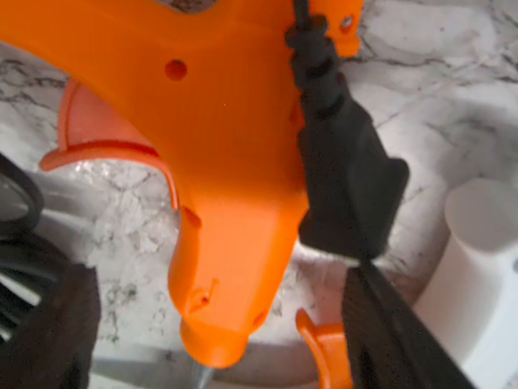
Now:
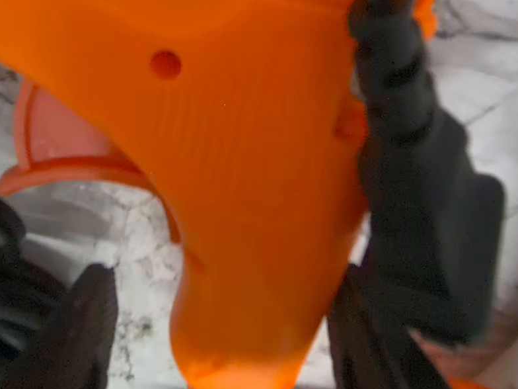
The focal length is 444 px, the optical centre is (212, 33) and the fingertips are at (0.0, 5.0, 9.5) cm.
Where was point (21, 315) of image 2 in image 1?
[40, 269]
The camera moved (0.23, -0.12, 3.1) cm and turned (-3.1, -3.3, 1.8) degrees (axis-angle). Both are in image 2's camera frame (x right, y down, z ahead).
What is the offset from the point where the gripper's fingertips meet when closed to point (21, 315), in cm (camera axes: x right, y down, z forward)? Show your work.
In image 1: (40, 269)
Lens distortion: small
Without the rotation = (40, 269) rotated by (3.1, 3.3, -1.8) degrees = (80, 239)
Parallax in y = 239 - 315 = -76 px
Pixels from centre = 239 - 33 = 206 px
Depth = (focal length * move down - pixels from centre * move ahead) / parallax = (444 * (-0.12) - 206 * 3.1) / (-76) = (-53.28 - 638.6) / (-76) = -691.88 / (-76) = 9.1 cm
Right of the camera ~ -3.9 cm
Down from the camera ~ 5.4 cm
Offset = (right, down, depth) - fingertips = (-3.9, 5.4, 9.1) - (0.0, 5.0, 9.5) = (-3.9, 0.4, -0.4) cm
Between the fingers? maybe
